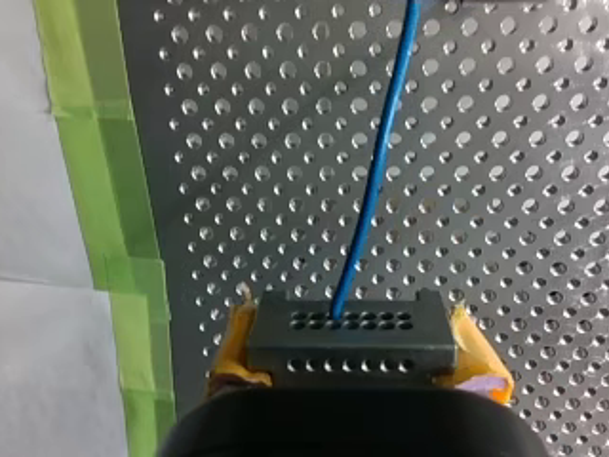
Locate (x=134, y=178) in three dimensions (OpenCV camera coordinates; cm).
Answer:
(-10.6, -3.1, 36.8)

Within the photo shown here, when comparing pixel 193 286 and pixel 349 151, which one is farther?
pixel 193 286

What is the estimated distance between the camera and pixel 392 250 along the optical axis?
35.5cm

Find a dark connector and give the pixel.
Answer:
[351,345]

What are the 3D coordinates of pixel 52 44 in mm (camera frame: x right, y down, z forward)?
(-145, -106, 346)

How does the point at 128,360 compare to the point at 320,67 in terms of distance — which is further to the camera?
the point at 128,360

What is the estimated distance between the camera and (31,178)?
0.380 metres

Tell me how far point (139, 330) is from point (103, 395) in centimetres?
7.0

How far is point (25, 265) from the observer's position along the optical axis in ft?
1.333

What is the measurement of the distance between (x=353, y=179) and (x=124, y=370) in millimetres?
222

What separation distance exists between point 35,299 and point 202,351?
0.123m

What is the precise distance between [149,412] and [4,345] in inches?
4.64

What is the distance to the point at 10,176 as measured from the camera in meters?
0.383

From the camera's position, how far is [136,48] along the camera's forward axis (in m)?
0.338

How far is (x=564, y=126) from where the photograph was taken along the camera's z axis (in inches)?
12.27

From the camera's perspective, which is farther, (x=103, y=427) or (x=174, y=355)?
(x=103, y=427)

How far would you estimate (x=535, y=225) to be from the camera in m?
0.334

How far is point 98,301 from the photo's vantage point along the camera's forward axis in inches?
16.01
